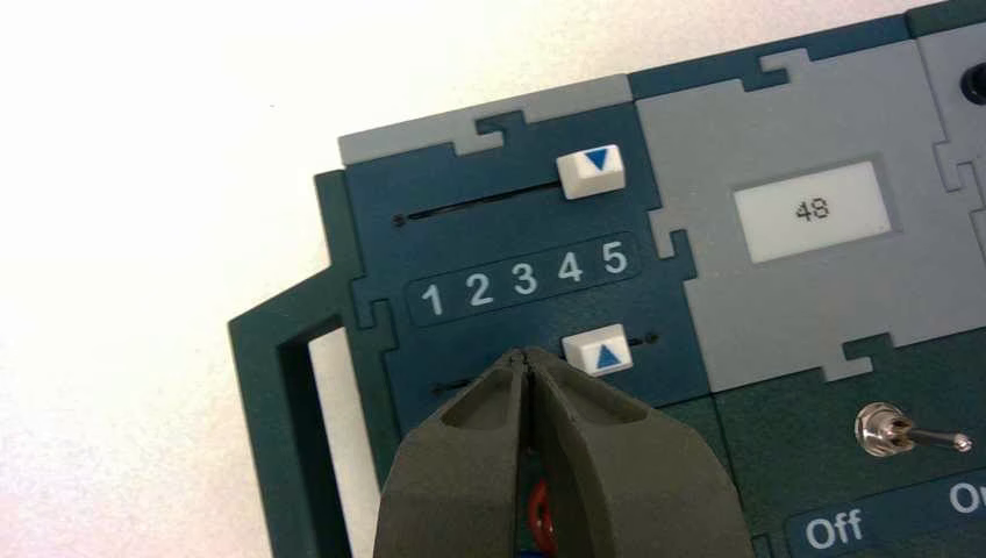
Q1. Determine whether the twin white slider at (590,172) is narrower than 8 mm. Return a boolean.
A1. False

Q2. distance camera the bottom slider at (597,352)
A2. 147 mm.

Q3. The small display at (813,209) and the bottom slider at (597,352): distance?
A3. 90 mm.

